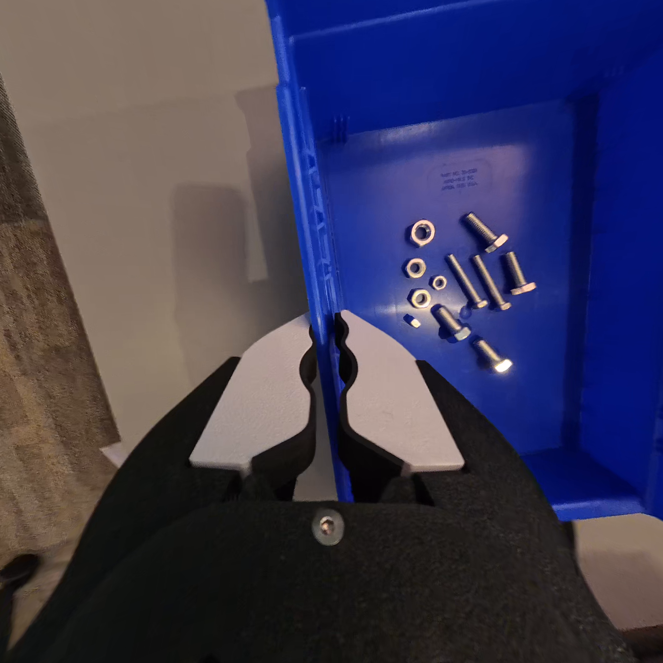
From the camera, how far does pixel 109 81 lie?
179mm

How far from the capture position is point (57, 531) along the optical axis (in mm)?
1130

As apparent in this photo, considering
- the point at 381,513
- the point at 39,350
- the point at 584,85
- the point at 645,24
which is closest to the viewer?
the point at 381,513

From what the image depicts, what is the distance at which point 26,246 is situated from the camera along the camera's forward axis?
89.9cm

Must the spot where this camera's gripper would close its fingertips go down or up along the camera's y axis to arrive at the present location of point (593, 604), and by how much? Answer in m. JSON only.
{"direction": "down", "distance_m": 0.052}

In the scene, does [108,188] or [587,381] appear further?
[587,381]

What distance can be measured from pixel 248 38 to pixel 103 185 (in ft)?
0.445

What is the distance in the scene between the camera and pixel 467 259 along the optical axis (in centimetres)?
20.0

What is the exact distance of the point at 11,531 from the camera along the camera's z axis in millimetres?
1133

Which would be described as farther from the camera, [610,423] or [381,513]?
[610,423]

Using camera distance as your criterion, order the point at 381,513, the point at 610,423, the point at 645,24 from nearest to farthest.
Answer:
1. the point at 381,513
2. the point at 645,24
3. the point at 610,423

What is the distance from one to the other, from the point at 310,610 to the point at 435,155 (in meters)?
0.228

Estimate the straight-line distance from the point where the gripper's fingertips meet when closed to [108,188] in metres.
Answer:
0.185

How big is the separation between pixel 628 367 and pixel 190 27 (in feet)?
1.182

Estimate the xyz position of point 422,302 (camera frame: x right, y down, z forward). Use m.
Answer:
(0.067, -0.021, 0.205)

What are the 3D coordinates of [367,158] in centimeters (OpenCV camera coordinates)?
(2.4, -11.6, 18.6)

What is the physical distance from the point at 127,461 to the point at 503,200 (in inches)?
9.53

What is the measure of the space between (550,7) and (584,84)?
0.271 ft

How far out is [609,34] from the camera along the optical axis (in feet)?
0.436

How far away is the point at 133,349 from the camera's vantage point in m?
0.216

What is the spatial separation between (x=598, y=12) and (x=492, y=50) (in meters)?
0.041

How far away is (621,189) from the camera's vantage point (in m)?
0.175

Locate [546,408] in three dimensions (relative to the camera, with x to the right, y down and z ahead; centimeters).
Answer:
(17.4, 6.3, 22.6)

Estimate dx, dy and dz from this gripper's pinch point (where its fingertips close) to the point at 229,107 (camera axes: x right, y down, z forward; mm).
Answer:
(-66, -139, 38)

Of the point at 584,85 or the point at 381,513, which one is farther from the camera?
the point at 584,85

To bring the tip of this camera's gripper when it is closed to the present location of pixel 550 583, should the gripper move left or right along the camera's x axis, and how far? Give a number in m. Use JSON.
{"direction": "right", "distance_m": 0.037}

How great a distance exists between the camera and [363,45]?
0.395 ft
